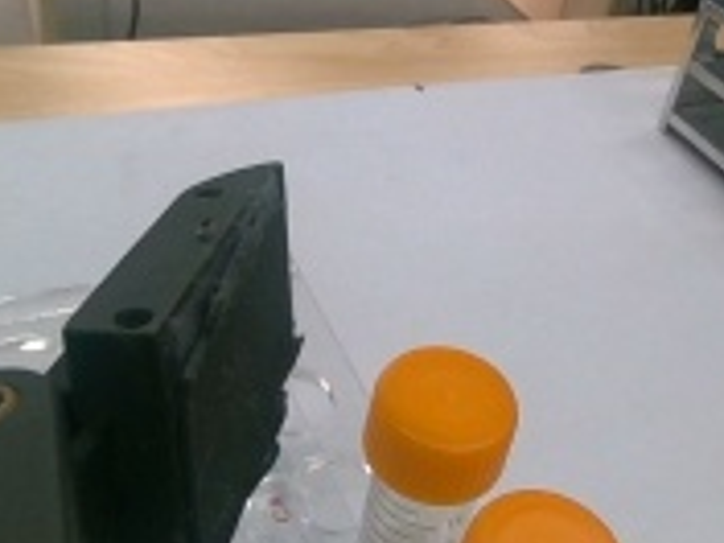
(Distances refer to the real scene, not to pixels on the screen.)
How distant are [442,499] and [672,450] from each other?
18.4 centimetres

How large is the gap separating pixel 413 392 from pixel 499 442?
1.4 cm

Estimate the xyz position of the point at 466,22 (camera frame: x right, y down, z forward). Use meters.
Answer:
(0.259, -0.610, 2.142)

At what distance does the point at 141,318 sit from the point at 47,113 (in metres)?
0.372

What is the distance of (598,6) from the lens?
5.994ft

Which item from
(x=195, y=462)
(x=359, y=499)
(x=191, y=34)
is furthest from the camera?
(x=191, y=34)

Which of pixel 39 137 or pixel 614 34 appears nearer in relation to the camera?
pixel 39 137

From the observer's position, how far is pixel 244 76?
0.468 meters

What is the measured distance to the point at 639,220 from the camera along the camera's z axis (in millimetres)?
381

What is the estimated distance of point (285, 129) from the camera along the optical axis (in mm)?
397

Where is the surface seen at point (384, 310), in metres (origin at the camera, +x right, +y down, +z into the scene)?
(0.009, 0.013, 0.317)

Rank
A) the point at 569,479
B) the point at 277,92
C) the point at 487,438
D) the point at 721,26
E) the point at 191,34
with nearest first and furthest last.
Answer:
the point at 487,438
the point at 569,479
the point at 721,26
the point at 277,92
the point at 191,34

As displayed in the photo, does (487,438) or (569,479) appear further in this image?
(569,479)

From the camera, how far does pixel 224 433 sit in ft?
0.271

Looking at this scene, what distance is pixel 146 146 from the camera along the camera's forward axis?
0.374m

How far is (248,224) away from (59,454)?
0.033 metres

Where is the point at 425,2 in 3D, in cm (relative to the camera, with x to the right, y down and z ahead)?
(16.1, -66.9, 217.9)

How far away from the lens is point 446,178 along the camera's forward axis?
386 mm

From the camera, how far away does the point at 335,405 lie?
192 millimetres

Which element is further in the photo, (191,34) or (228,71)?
(191,34)

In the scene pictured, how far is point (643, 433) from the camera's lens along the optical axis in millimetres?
287

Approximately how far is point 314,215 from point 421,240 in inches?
1.69

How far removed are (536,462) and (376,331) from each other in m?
0.071
